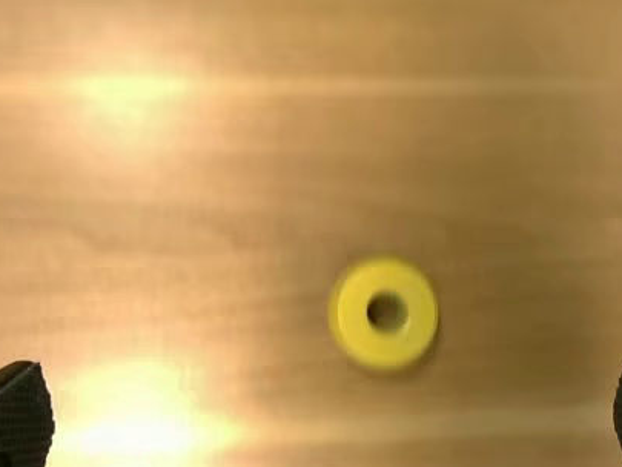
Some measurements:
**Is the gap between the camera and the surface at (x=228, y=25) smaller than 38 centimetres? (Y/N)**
Y

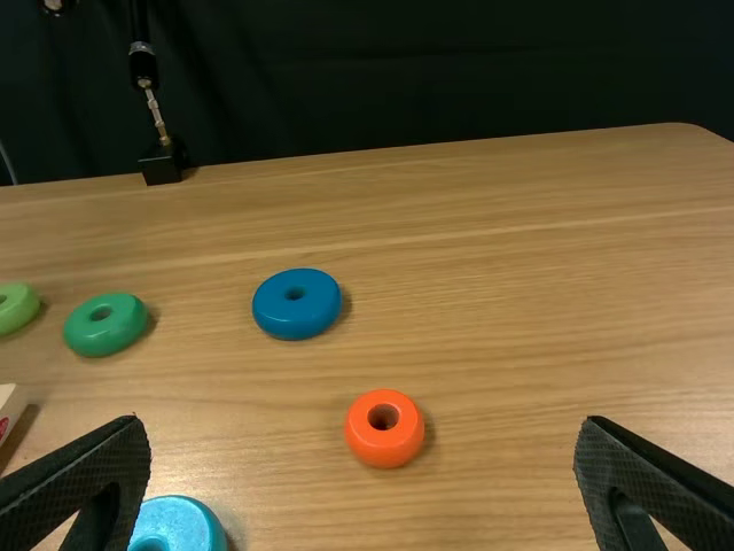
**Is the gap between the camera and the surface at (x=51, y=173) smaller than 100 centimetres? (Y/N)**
Y

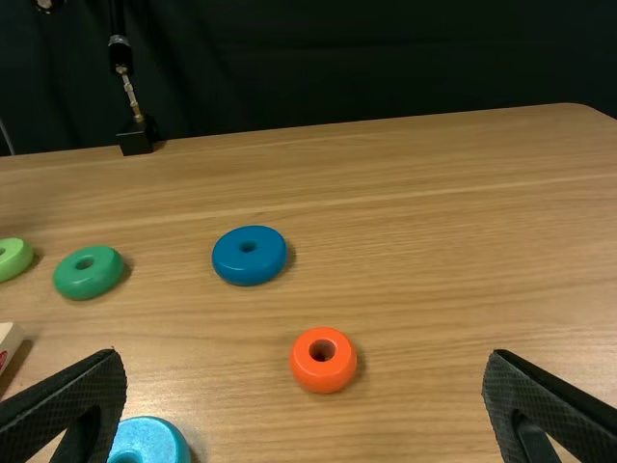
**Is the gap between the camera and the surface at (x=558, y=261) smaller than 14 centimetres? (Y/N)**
N

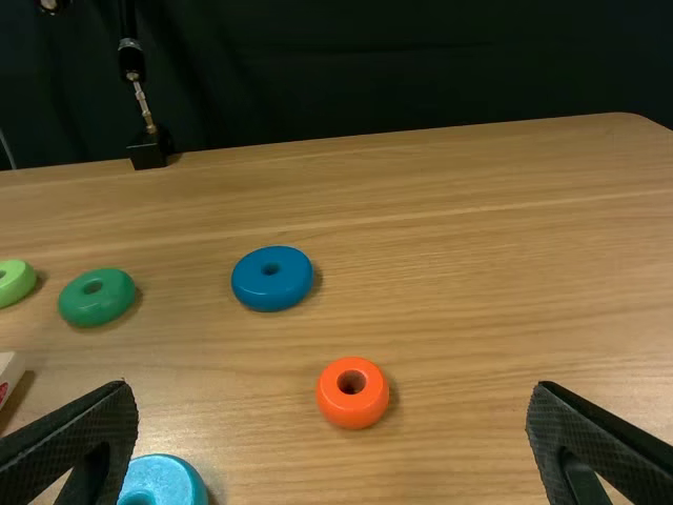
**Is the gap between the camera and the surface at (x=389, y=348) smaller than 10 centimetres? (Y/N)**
N

